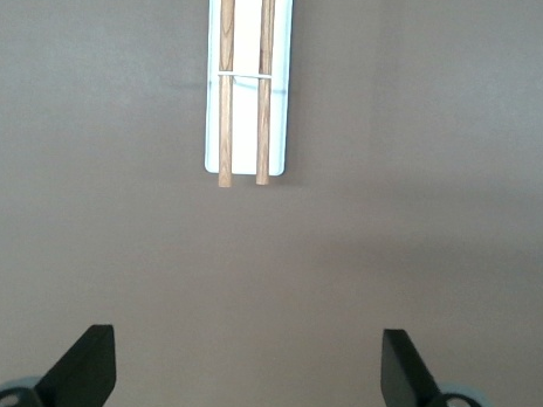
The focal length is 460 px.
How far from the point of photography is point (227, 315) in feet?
2.14

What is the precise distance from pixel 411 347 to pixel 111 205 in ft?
1.82

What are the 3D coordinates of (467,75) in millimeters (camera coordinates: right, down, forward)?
(259, -169, 587)

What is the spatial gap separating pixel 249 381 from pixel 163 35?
1.633ft

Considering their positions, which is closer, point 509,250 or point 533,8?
point 533,8

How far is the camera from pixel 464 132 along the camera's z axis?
60.0 centimetres

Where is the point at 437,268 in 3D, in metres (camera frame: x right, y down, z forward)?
(0.232, 0.091, 0.634)

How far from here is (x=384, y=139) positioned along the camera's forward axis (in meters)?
0.60

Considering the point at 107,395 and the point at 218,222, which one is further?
the point at 218,222

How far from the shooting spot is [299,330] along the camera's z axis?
0.65m

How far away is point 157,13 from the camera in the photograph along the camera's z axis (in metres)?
0.58

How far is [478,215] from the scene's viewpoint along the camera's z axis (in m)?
0.62

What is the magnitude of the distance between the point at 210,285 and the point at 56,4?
16.80 inches

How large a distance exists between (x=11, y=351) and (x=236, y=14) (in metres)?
0.57

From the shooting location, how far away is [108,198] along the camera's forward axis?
2.046 ft

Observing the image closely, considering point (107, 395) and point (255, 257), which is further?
point (255, 257)

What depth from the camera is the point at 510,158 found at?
23.83 inches
